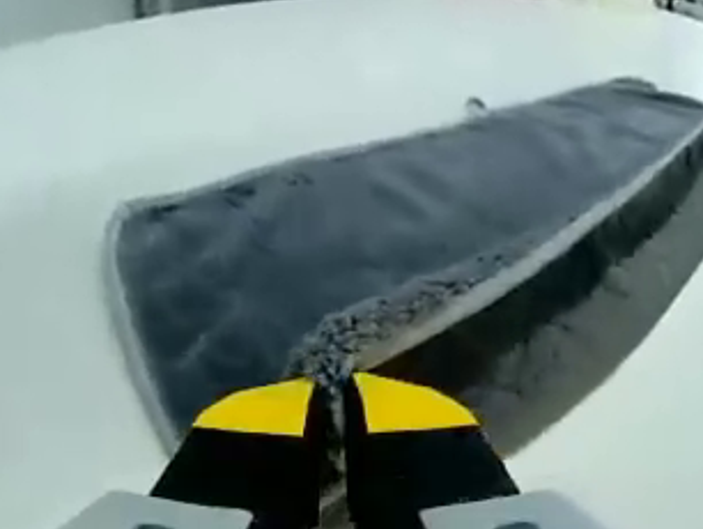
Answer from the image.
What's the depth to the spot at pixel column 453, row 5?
roughly 1.019 meters
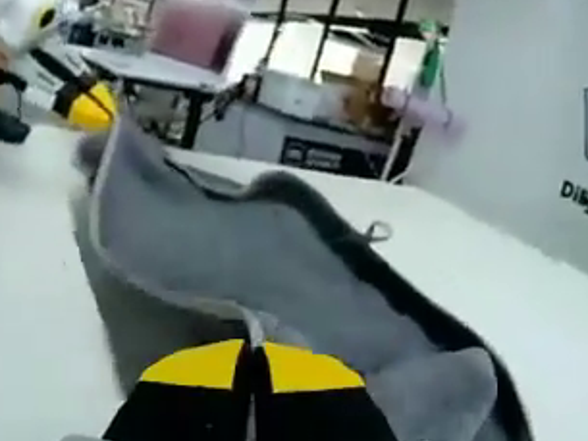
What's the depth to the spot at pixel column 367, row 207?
roughly 0.777 meters
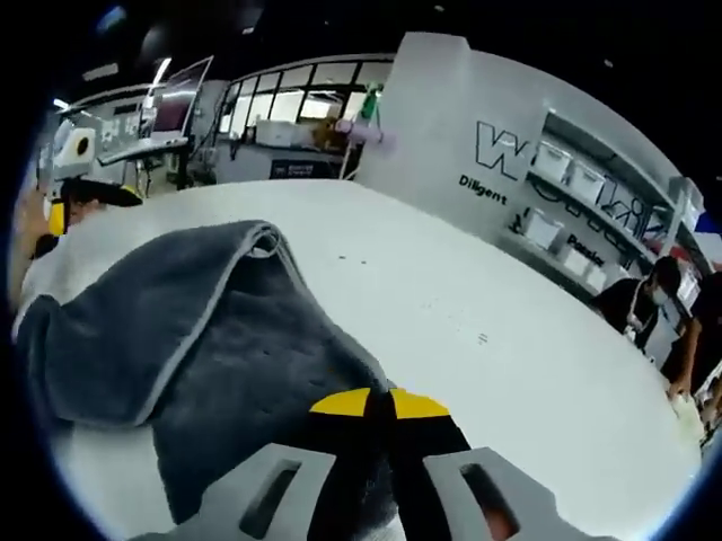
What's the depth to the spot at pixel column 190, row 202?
roughly 0.374 meters
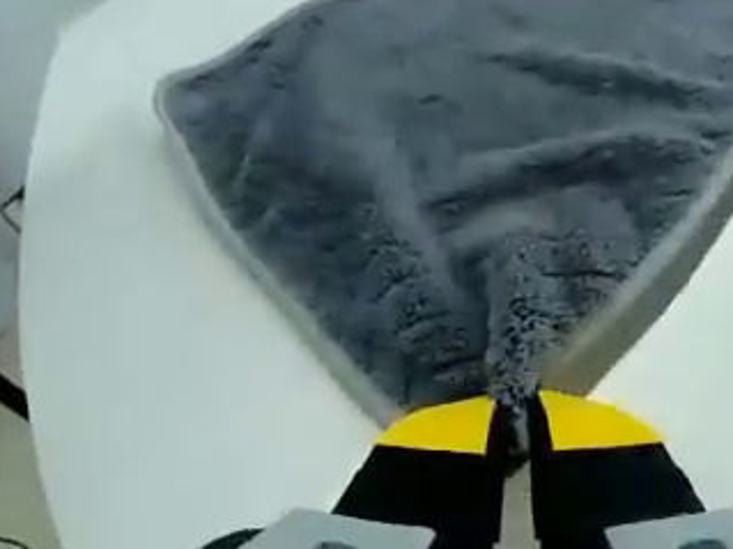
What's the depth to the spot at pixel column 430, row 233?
roughly 0.171 meters
